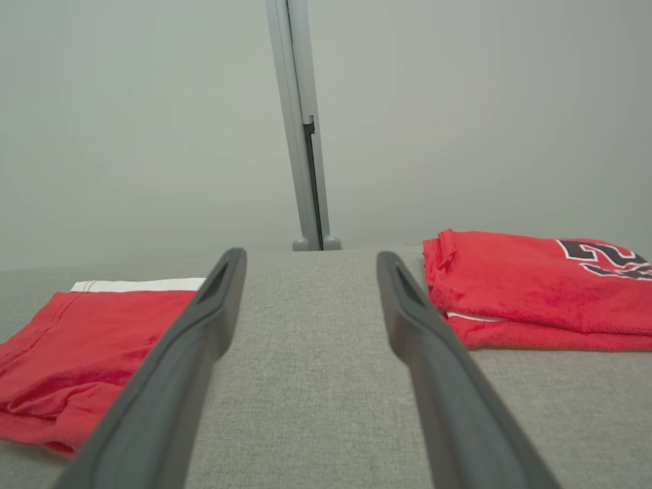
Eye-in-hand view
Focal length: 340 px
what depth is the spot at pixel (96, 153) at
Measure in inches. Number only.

28.0

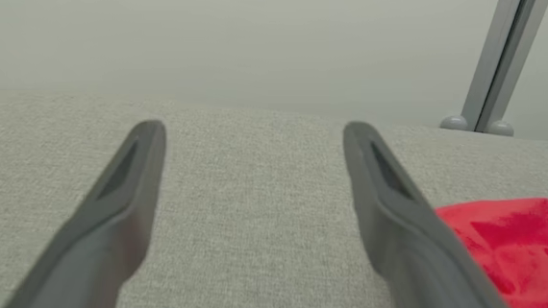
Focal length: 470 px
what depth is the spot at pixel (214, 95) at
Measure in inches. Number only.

29.7

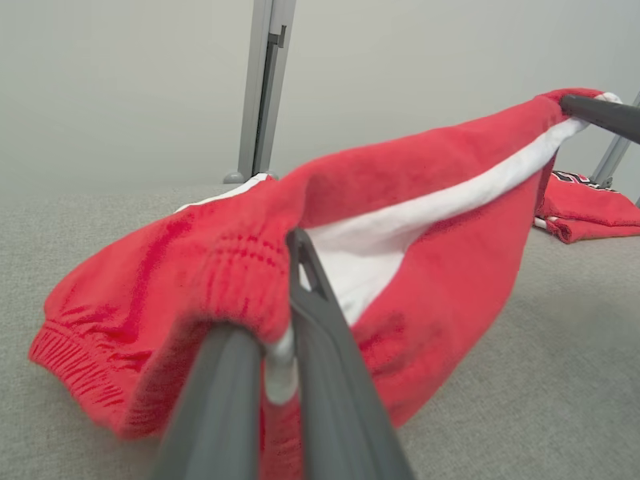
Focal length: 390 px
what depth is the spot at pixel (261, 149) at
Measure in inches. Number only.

28.9

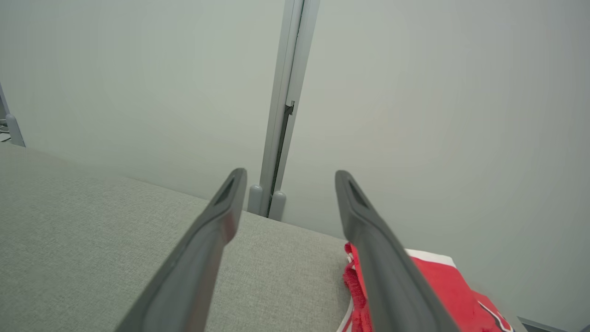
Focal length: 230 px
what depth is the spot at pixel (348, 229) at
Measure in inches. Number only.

3.4

